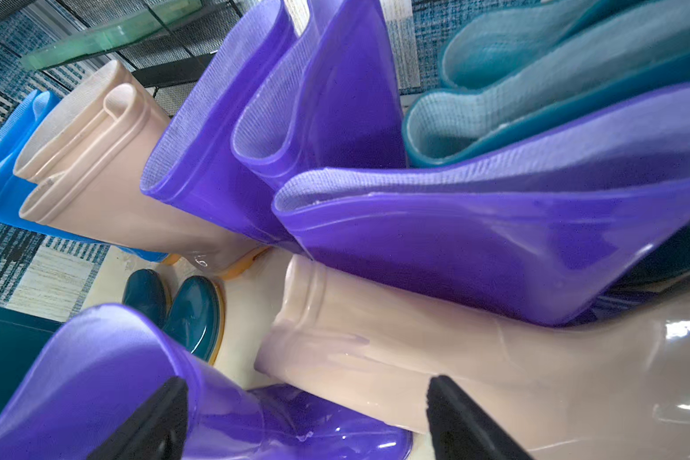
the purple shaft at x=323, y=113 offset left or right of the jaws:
right 0.3 inches
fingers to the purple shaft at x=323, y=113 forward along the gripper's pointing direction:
5.4 inches
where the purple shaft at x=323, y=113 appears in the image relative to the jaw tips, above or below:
above
